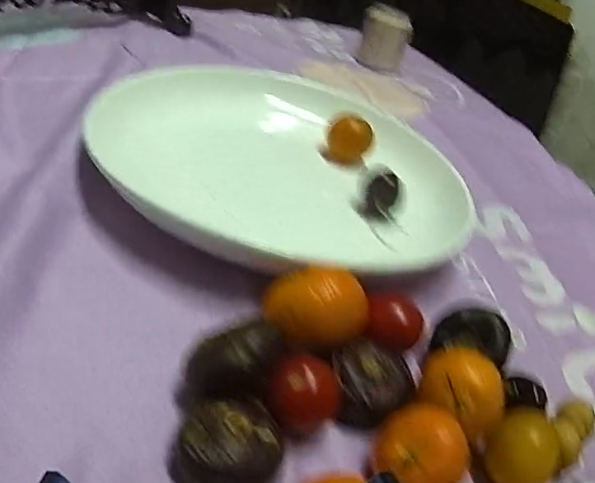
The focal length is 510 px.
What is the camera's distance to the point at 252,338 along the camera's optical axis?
7.11 inches

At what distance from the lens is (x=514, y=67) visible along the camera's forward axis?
1.526 m

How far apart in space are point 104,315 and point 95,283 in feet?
0.069

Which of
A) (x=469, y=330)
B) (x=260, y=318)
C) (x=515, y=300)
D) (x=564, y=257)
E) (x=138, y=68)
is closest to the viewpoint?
(x=260, y=318)

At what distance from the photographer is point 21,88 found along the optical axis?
0.392 m

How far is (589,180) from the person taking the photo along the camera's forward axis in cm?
159.5

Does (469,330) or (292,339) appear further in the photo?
(469,330)

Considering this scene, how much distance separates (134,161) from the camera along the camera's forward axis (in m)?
0.301

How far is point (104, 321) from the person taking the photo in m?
0.207

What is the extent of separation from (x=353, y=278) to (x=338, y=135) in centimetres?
17.5

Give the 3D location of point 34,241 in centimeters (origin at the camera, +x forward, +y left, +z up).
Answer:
(22.7, 12.9, 0.4)

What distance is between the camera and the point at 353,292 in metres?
0.215

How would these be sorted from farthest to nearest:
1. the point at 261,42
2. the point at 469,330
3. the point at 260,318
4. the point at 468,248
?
the point at 261,42 > the point at 468,248 > the point at 469,330 > the point at 260,318

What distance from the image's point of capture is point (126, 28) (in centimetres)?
60.7

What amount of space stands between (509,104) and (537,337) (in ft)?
5.007

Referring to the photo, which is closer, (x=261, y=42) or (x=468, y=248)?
(x=468, y=248)

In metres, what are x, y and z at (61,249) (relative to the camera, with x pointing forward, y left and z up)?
(0.232, 0.116, -0.001)

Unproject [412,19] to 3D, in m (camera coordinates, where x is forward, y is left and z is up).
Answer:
(1.354, -0.347, 0.654)

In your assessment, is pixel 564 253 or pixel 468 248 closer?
pixel 468 248

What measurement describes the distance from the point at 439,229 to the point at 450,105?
1.220 ft

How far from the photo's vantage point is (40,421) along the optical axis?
0.520 feet

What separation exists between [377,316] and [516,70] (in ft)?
5.293

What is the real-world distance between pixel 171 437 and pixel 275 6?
4.404ft
